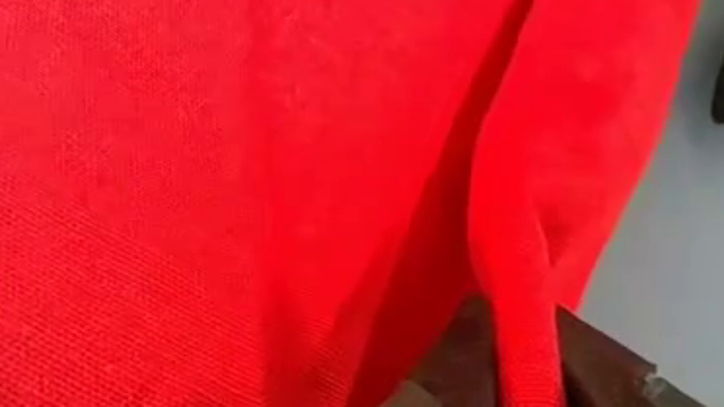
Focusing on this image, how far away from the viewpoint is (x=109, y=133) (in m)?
0.106

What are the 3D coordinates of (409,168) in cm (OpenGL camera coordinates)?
(1.0, 0.7, -12.9)

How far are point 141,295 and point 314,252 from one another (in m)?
0.030

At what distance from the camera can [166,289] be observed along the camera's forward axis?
10.2 cm

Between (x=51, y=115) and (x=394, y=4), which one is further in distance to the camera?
(x=394, y=4)

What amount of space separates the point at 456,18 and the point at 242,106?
5.7cm

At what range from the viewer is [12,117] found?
0.332 feet

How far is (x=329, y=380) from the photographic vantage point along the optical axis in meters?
0.109

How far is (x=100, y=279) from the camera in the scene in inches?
3.87

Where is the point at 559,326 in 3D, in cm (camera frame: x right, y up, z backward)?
(2.8, -1.7, -8.5)

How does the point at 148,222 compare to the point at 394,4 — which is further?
the point at 394,4

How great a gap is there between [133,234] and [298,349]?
3.2cm

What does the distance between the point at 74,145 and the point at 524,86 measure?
0.086 m

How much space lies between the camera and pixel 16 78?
0.103 metres

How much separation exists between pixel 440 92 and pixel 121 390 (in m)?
0.085

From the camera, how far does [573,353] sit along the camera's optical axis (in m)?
0.077

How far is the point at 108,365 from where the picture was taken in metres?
0.095

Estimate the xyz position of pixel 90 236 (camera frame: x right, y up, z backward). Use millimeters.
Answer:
(-40, -5, -100)

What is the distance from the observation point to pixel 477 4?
0.489 feet
